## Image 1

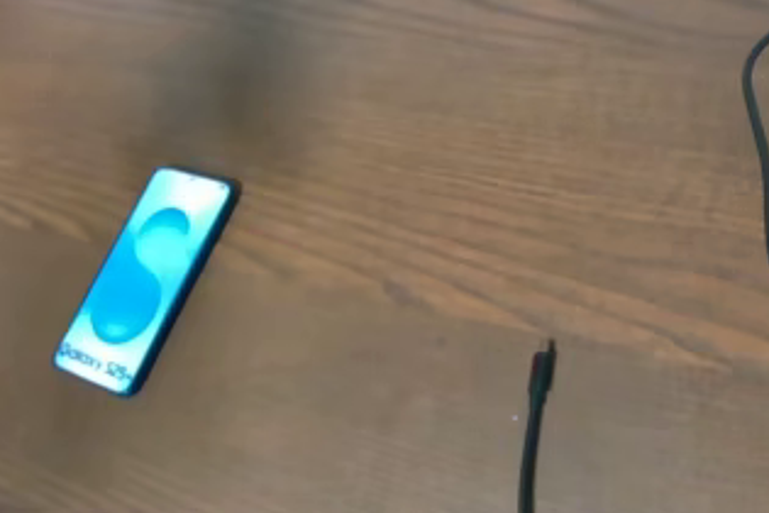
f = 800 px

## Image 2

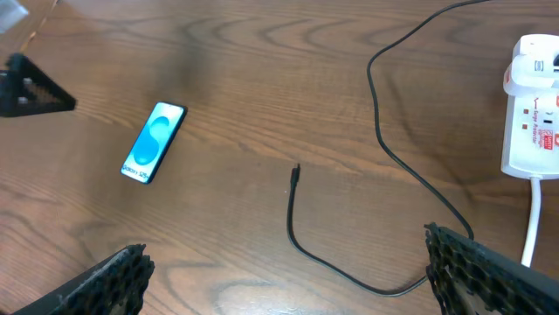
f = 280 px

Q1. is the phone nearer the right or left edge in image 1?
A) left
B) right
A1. A

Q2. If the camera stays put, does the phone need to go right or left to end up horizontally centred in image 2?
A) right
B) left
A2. A

